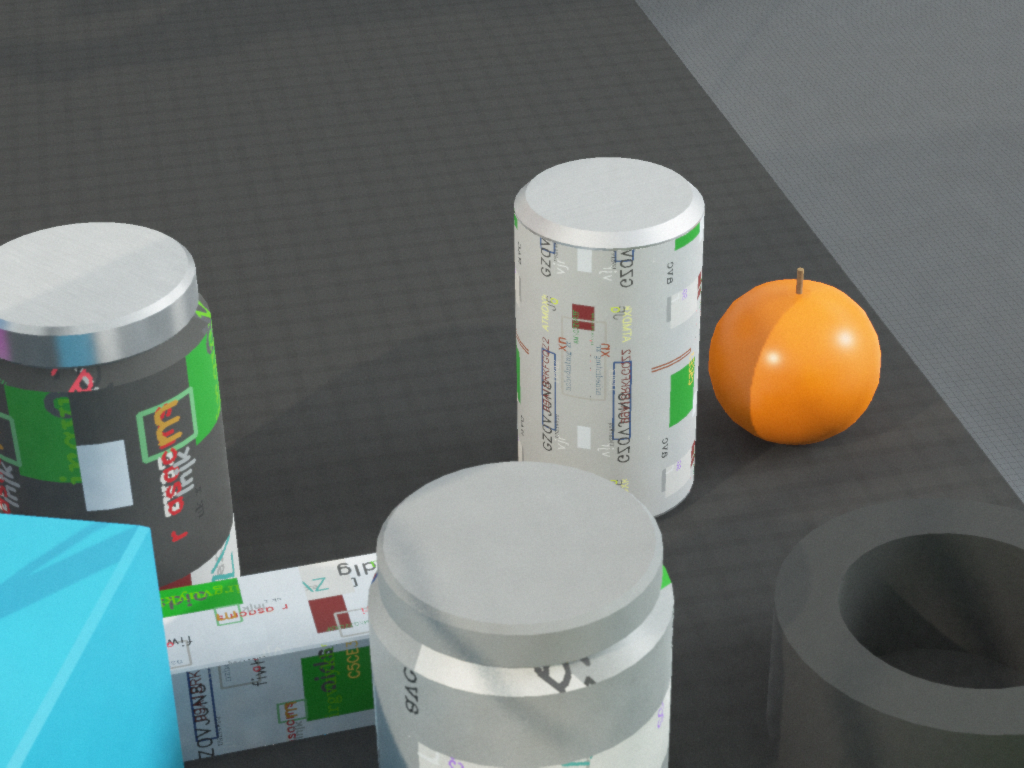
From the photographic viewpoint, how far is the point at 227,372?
809 millimetres

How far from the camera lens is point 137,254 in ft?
2.03

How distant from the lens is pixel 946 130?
3129mm

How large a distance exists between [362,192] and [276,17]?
244mm

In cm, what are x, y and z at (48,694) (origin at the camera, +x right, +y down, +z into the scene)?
(-10.7, 7.2, 44.8)

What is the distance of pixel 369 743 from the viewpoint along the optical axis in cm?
61.6

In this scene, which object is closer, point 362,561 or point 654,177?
point 362,561

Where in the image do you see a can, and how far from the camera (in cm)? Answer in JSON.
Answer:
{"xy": [610, 323], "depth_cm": 66.1}

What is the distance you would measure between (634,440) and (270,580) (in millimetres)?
142

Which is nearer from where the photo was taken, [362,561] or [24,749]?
[24,749]

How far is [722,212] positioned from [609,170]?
9.75 inches

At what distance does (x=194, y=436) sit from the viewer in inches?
24.39

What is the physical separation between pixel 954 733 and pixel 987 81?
2896mm

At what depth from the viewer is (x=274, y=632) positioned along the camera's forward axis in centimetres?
60.5

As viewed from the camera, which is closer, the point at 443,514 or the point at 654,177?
the point at 443,514

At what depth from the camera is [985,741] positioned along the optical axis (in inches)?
21.49

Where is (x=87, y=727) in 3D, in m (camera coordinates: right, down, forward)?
(-0.103, 0.083, 0.470)

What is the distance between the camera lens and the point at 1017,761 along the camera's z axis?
550 mm
